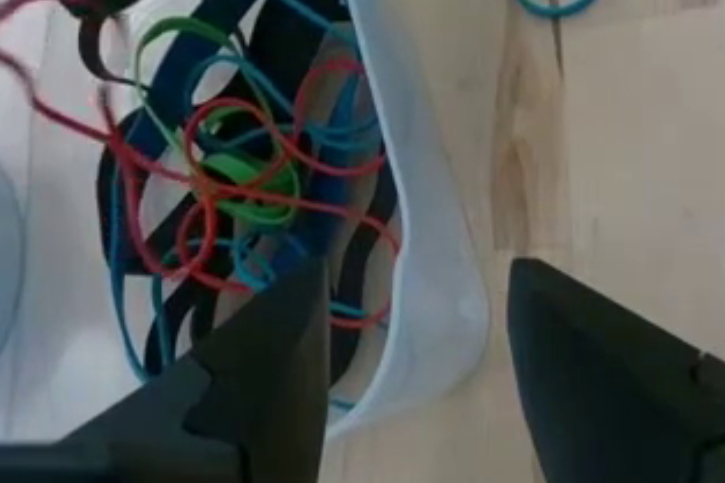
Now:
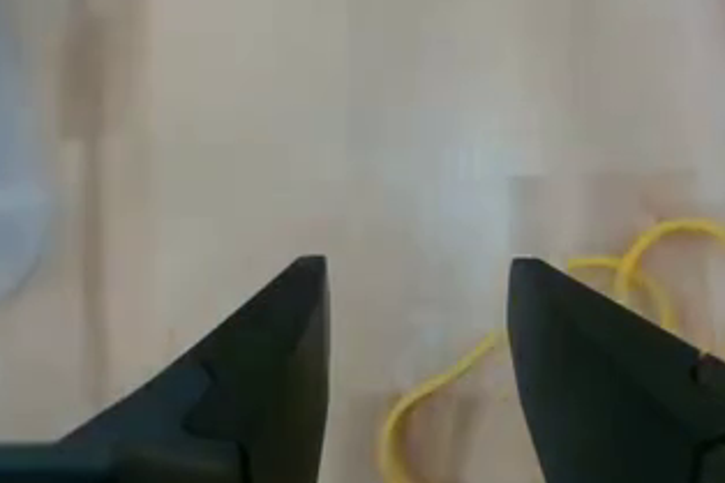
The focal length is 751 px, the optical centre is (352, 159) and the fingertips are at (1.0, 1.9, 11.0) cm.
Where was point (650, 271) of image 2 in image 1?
out of view
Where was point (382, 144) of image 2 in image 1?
out of view
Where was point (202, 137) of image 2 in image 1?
[624, 249]
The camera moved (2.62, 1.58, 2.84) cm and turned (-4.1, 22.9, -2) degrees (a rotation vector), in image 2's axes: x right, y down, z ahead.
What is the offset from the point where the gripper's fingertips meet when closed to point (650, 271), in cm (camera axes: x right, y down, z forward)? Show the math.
In image 1: out of view, so can't triangulate
Estimated depth ~ 17.0 cm
Right of the camera = (x - centre x) * depth / focal length = (650 - 352) * 17.0 / 751 = 6.7 cm
Down from the camera = (y - centre y) * depth / focal length = (271 - 159) * 17.0 / 751 = 2.5 cm
From the fingertips = (right, down, depth) - fingertips = (6.7, 2.5, 17.0) - (1.0, 1.9, 11.0) = (5.7, 0.6, 6.0) cm
Would closing now pinch that exact spot? no
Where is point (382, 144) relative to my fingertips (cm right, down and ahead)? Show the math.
In image 1: out of view, so can't triangulate
Estimated depth ~ 18.1 cm
Right of the camera = (x - centre x) * depth / focal length = (382 - 352) * 18.1 / 751 = 0.7 cm
Down from the camera = (y - centre y) * depth / focal length = (144 - 159) * 18.1 / 751 = -0.4 cm
From the fingertips = (right, down, depth) - fingertips = (0.7, -0.4, 18.1) - (1.0, 1.9, 11.0) = (-0.3, -2.3, 7.1) cm
Would closing now pinch that exact spot? no
